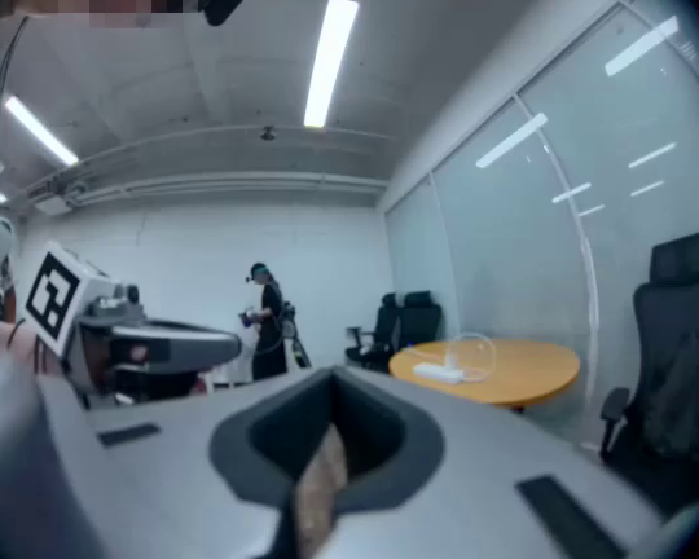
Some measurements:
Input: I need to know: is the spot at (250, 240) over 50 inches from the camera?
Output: Yes
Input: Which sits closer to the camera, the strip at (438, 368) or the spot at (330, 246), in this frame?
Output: The strip at (438, 368) is nearer.
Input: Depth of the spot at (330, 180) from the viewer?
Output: I'd estimate 2381 millimeters.
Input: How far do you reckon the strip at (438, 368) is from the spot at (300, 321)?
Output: They're about 2073 millimeters apart.
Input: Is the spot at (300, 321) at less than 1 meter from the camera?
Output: No
